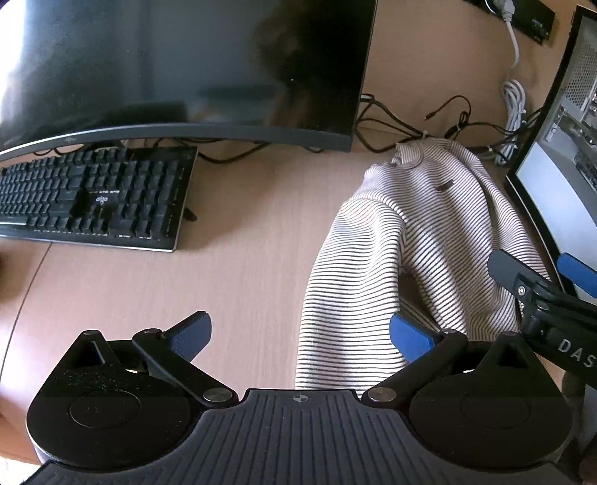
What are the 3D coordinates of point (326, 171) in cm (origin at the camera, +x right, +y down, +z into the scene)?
(4.2, -10.5, 38.5)

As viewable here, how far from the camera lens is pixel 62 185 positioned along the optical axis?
27.5 cm

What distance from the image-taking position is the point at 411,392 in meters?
0.062

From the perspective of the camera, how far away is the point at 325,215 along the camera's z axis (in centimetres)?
33.5

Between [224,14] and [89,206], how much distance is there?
0.261 metres

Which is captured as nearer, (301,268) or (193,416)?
(193,416)

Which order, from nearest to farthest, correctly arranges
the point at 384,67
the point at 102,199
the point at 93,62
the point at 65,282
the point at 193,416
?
the point at 193,416 → the point at 93,62 → the point at 65,282 → the point at 102,199 → the point at 384,67

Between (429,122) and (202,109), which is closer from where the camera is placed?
(202,109)

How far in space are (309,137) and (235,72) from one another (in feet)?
0.321

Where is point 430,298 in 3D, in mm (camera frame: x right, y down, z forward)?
(119, 47, 225)

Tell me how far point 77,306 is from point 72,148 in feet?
0.872

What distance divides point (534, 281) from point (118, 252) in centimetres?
37.2

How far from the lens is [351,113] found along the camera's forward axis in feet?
0.791

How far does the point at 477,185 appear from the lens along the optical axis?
12.18 inches

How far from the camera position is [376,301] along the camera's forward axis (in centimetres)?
22.2

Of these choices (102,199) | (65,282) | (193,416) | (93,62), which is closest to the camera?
(193,416)

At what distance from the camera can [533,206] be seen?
35.1cm

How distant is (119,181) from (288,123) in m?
0.215

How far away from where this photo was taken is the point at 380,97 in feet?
1.320

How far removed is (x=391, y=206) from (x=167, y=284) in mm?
235

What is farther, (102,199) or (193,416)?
(102,199)

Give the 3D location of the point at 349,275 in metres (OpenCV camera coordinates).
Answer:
(0.050, 0.028, 0.262)

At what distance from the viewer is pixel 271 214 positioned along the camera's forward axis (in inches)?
12.98
